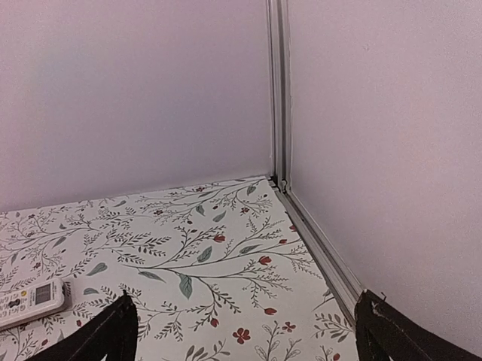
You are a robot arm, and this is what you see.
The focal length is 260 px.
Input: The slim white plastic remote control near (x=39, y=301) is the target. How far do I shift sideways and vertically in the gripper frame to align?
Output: 9.3 inches to the left / 5.1 inches down
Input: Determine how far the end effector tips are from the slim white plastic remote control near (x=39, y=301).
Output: About 10.9 inches
